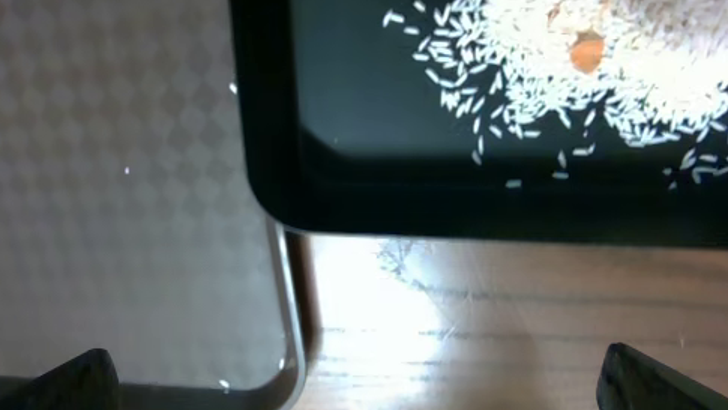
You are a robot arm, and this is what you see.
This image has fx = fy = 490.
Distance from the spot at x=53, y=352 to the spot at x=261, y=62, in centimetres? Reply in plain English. Going straight from the spot at x=261, y=62 to the spot at x=53, y=352 covers 23.4 centimetres.
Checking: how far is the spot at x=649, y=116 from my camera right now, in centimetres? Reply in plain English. The spot at x=649, y=116 lies at roughly 19.6 centimetres from the camera.
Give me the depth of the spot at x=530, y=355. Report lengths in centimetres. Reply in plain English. Along the camera's viewing axis, the spot at x=530, y=355 is 24.2 centimetres out.
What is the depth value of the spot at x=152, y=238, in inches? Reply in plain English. The spot at x=152, y=238 lies at roughly 10.1 inches from the camera.
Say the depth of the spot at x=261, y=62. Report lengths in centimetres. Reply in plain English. The range from the camera to the spot at x=261, y=62 is 20.8 centimetres.
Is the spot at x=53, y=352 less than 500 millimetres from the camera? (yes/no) Yes.
